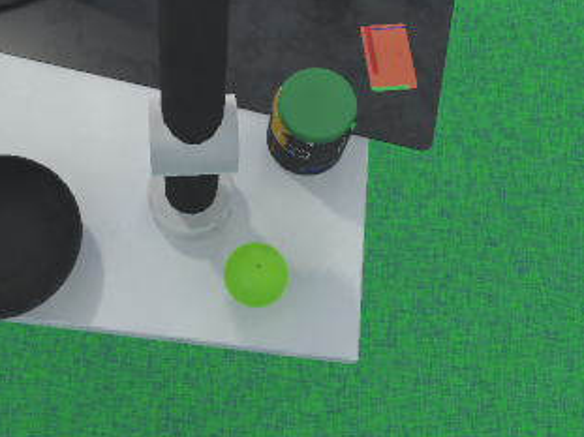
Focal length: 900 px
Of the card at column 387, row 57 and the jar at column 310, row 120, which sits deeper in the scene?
The card.

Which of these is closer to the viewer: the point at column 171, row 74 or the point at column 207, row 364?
The point at column 171, row 74.

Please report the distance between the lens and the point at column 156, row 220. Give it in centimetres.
About 94 centimetres.

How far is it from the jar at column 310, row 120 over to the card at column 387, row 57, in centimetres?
About 20 centimetres.

